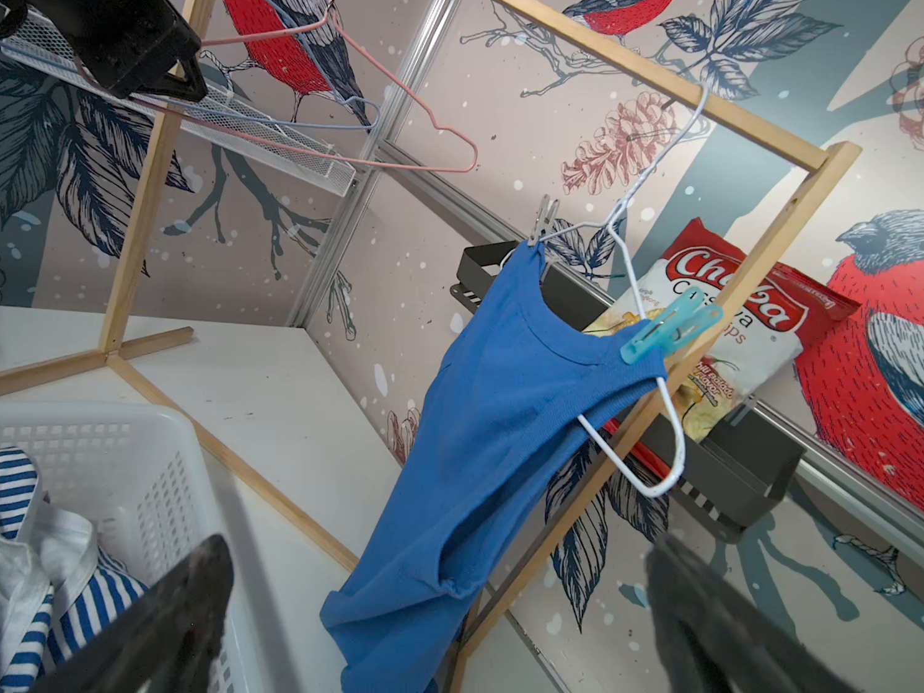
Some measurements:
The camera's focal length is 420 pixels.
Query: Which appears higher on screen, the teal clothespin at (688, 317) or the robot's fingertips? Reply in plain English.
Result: The teal clothespin at (688, 317) is higher in the photo.
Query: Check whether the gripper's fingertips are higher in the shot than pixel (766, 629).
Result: Yes.
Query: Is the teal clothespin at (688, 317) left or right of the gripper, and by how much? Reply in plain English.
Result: Measured sideways from the fingers, the position of the teal clothespin at (688, 317) is 14.0 centimetres right.
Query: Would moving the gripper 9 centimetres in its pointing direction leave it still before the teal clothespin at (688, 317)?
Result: yes
